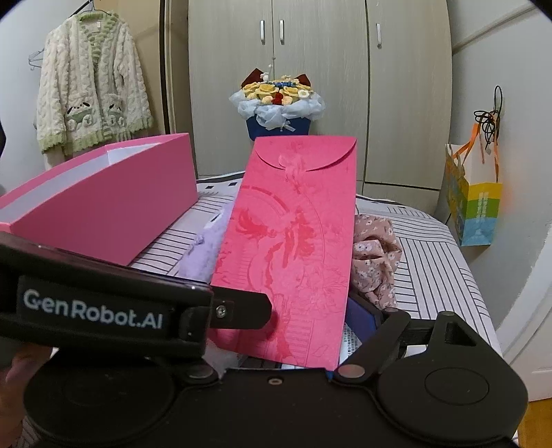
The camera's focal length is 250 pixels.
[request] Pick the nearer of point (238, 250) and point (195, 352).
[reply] point (195, 352)
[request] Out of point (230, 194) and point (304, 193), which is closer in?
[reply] point (304, 193)
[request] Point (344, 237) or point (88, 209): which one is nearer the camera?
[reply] point (344, 237)
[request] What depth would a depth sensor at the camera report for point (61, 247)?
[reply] 166 mm
